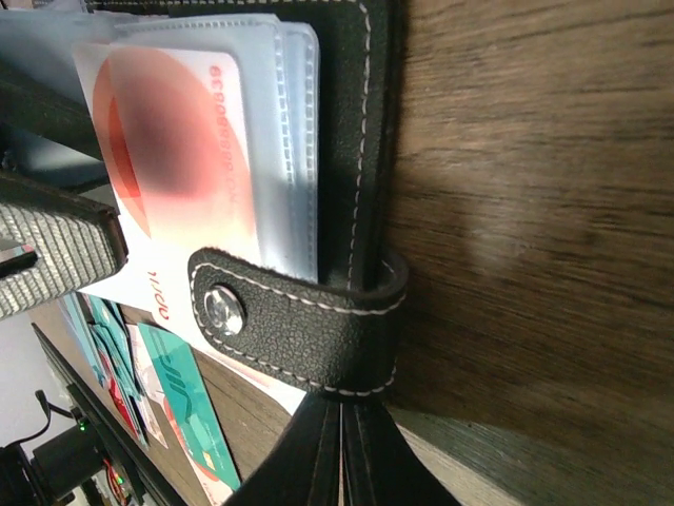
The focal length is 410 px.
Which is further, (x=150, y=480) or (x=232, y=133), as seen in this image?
(x=150, y=480)

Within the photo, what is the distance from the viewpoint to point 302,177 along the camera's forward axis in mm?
71

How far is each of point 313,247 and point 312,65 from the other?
0.030m

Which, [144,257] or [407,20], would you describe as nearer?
[407,20]

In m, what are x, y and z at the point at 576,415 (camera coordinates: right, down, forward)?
(0.037, 0.025, 0.063)

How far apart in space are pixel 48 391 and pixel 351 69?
2.880 ft

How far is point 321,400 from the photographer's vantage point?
79 mm

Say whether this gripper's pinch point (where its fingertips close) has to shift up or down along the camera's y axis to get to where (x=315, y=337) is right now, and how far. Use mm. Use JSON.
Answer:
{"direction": "up", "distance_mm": 20}

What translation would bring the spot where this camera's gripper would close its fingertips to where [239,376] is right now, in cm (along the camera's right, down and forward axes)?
(-3.6, 1.0, 5.3)

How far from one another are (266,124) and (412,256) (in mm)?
34

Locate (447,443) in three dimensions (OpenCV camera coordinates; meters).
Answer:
(0.023, 0.040, 0.085)

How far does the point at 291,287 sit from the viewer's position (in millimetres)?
67

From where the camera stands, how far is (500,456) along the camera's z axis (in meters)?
0.077

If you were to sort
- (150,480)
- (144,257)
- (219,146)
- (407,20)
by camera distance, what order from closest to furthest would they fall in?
(407,20), (219,146), (144,257), (150,480)

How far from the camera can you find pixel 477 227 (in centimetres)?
6.3

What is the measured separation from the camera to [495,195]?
0.059 m

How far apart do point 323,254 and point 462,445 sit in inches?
1.88

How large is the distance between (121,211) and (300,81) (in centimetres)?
7.4

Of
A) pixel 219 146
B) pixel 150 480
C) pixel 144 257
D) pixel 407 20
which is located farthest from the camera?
pixel 150 480

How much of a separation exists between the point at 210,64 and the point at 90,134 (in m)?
0.056

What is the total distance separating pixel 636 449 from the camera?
0.058 metres

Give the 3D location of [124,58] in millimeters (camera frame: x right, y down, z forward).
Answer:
(-42, -39, 81)

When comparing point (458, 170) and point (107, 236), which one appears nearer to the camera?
point (458, 170)

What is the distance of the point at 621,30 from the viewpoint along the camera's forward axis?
4.3 cm

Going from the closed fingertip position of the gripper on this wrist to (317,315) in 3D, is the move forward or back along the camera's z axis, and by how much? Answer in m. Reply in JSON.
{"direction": "back", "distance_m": 0.029}

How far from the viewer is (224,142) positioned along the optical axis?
0.254 feet

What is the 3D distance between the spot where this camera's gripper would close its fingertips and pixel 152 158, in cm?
7.2
